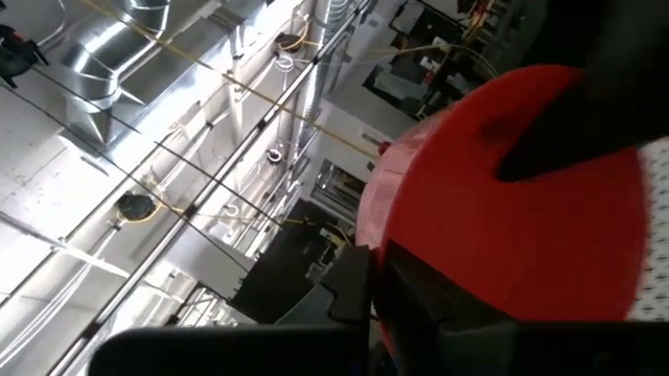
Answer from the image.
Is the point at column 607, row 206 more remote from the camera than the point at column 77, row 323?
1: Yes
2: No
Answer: 2
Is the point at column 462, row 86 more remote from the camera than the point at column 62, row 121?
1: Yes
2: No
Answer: 1
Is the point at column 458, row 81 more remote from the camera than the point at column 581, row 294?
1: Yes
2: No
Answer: 1
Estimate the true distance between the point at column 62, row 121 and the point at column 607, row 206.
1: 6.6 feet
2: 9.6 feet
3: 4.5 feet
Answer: 2
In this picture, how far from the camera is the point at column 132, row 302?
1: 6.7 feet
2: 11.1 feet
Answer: 2
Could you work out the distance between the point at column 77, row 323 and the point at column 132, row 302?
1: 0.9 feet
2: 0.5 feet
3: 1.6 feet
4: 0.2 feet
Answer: 3
